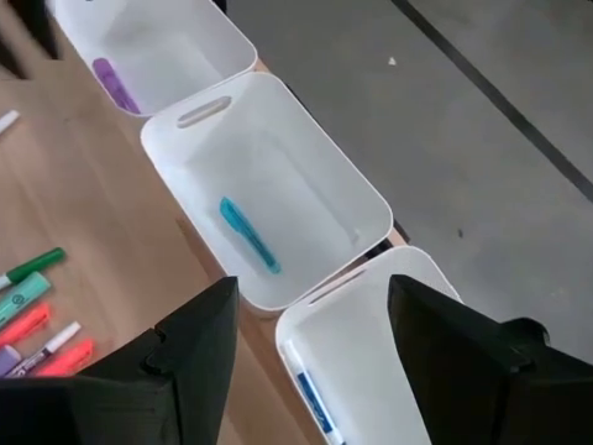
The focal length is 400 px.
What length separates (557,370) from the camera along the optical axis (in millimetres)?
60

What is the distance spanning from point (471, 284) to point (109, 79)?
1271mm

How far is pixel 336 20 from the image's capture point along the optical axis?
70.20 inches

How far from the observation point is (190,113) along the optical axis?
1.169ft

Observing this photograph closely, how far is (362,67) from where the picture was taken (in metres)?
1.69

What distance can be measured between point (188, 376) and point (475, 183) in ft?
5.33

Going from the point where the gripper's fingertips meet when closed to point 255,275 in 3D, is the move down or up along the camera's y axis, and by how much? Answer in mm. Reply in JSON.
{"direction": "down", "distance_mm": 30}

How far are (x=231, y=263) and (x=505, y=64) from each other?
1.91 m

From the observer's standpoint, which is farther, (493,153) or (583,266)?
(493,153)

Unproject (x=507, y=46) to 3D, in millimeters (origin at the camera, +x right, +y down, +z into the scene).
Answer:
(969, -812, 1871)

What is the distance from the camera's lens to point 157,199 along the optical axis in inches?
15.37

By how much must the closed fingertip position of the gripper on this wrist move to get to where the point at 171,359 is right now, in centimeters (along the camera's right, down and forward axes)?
(-2.6, 0.3, -4.7)

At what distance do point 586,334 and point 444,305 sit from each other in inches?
63.04

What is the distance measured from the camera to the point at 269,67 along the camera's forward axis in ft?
5.32

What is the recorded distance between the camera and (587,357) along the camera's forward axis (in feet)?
4.31

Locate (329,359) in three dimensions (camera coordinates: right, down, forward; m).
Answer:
(0.028, 0.119, 0.349)

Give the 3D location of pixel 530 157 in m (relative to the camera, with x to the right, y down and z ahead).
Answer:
(0.929, -0.258, 1.618)

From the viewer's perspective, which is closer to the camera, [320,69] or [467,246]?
[467,246]

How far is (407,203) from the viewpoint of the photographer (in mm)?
1450

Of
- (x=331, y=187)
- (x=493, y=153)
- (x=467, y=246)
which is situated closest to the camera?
(x=331, y=187)

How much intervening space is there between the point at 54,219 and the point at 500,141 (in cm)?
167.5

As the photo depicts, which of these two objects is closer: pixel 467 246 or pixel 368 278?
pixel 368 278

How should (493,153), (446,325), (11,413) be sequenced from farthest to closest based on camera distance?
(493,153), (446,325), (11,413)

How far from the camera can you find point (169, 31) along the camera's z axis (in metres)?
0.47

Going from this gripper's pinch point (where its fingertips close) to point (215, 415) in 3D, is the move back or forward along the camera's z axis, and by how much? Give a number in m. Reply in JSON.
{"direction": "back", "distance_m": 0.028}

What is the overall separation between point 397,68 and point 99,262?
5.381ft

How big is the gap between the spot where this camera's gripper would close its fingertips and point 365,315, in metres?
0.27
